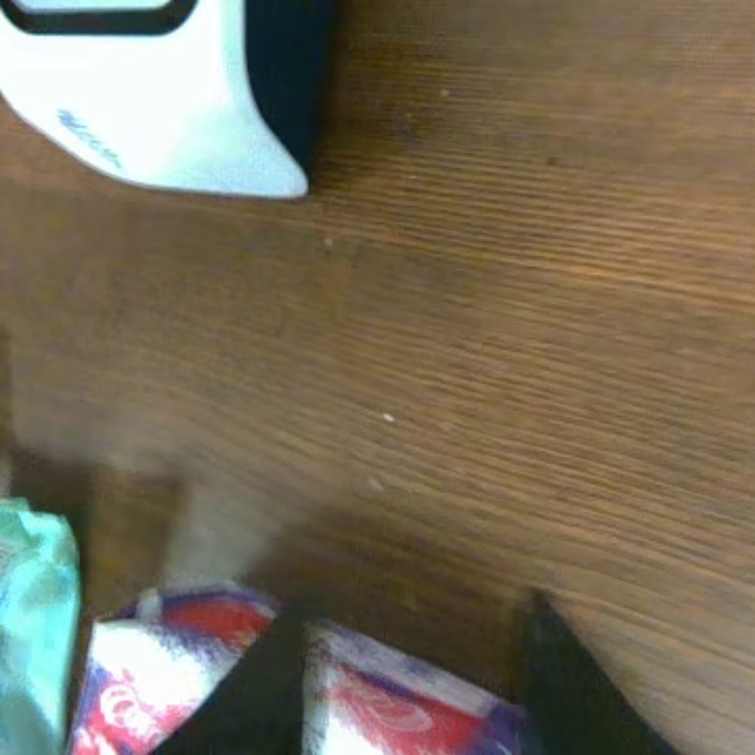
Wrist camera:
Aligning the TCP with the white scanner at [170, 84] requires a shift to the left.
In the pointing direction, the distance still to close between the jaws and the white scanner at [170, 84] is 12 centimeters.
